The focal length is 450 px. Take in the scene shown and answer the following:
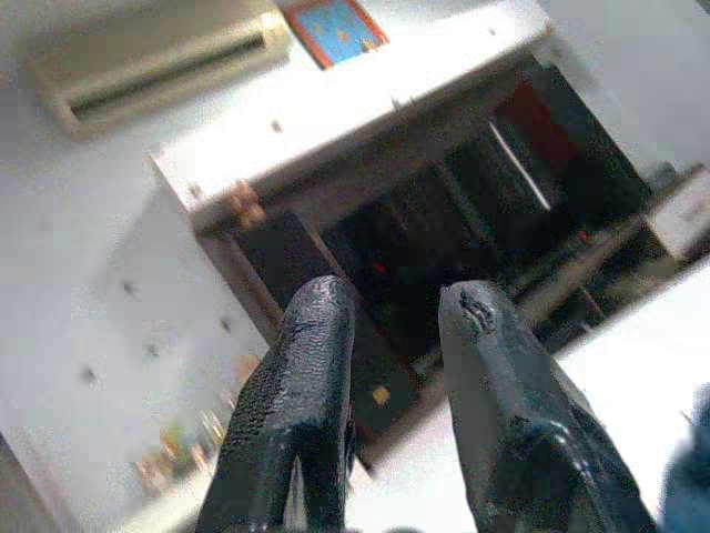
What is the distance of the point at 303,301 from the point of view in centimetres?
8.3

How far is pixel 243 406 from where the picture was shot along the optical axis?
66 mm

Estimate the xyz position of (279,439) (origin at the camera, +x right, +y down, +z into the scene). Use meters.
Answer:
(-0.010, 0.022, 0.059)

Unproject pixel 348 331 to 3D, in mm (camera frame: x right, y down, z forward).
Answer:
(-1, 11, 79)

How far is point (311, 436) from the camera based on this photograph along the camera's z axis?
0.060 m

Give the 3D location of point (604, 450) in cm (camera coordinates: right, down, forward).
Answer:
(3.5, 2.5, 6.2)

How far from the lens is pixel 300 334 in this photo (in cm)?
7.4

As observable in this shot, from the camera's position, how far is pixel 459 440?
0.080 metres

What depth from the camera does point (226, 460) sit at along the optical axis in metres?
0.061

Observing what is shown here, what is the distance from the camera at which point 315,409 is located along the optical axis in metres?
0.062

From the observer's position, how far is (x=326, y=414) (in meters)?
0.063

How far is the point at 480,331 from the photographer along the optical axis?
0.248ft
